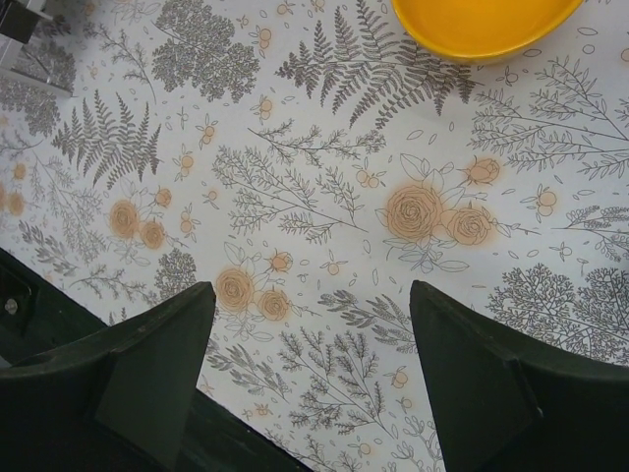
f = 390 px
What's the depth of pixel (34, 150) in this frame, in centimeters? I'd estimate 44.0 centimeters.
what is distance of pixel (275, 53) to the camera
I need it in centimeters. 32.2 centimeters or so.
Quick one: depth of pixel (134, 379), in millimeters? About 85 millimeters from the camera.
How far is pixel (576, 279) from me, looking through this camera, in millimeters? Depth: 251 millimeters.
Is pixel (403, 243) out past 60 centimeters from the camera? Nope.
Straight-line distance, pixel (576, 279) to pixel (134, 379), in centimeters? Roughly 26.9 centimeters.
